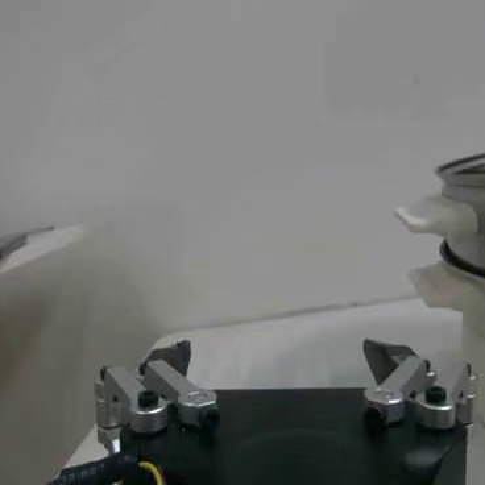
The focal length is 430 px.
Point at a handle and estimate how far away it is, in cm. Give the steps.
Location: (440, 216)
Edges: (399, 208), (478, 222)
Size in pixels = sqrt((478 - 399)^2 + (222 - 208)^2) = 80 px
Real size ≈ 6.5 cm
Distance = focal length * real size / size in pixels = 430 * 6.5 / 80 = 34.9 cm
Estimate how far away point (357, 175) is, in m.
0.66
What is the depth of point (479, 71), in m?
0.60
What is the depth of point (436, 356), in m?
0.50
